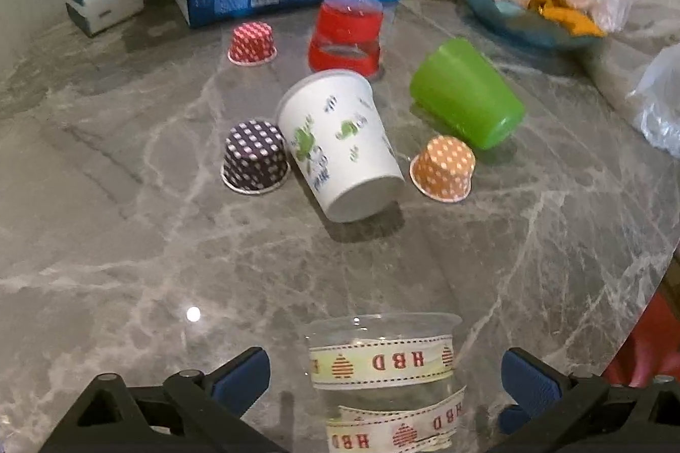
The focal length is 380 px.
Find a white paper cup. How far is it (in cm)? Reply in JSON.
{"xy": [330, 124], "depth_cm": 20.9}
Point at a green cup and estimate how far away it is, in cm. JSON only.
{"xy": [456, 83], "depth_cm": 27.3}
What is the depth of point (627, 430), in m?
0.061
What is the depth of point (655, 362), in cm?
54.6
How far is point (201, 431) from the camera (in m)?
0.066
